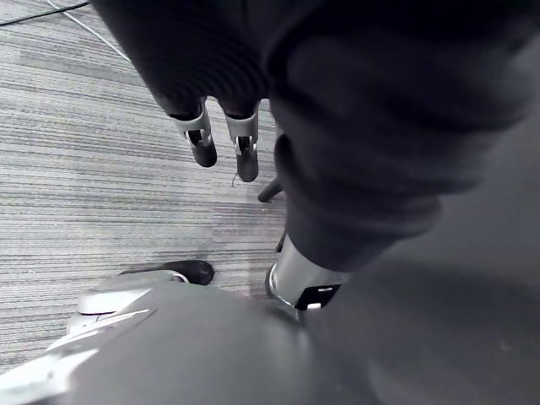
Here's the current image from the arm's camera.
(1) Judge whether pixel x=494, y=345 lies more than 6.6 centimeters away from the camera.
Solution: yes
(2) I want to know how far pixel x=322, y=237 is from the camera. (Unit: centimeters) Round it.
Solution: 8 centimeters
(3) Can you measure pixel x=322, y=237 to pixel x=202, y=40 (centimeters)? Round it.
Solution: 6 centimeters
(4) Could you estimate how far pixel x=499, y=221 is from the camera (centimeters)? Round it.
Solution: 16 centimeters
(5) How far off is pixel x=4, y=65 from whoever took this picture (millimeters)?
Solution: 487 millimeters
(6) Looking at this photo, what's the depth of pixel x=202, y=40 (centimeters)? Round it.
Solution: 6 centimeters
